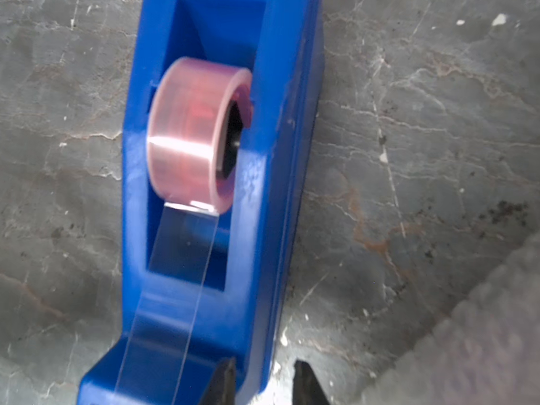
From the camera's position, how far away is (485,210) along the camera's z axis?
0.466 feet

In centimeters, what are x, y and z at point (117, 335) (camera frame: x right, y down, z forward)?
(-8.0, 6.5, 17.0)

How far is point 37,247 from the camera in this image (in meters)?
0.181

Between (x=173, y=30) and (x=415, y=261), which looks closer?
(x=173, y=30)

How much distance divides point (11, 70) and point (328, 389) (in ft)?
0.801

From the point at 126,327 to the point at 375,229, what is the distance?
11.0cm

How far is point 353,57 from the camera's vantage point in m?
0.155

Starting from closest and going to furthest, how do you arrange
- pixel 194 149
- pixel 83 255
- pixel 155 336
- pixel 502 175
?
pixel 194 149 < pixel 155 336 < pixel 502 175 < pixel 83 255

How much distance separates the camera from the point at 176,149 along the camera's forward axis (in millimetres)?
92

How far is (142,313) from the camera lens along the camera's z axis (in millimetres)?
112

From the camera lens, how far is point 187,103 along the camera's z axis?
0.299ft

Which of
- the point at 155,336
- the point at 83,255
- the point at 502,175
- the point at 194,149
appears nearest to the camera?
the point at 194,149

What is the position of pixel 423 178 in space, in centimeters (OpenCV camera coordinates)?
(7.0, -1.0, 14.7)

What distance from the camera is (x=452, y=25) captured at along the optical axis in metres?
0.148

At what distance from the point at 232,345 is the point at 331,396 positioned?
0.071m

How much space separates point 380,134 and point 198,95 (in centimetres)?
9.4

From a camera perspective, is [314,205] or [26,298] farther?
[26,298]

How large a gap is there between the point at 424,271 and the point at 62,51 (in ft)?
0.740

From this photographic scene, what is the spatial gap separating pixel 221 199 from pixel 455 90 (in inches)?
4.72

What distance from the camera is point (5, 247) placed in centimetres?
18.5

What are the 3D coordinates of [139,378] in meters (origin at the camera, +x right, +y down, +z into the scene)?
(-0.043, 0.054, 0.108)

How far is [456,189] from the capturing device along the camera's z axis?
0.473 feet
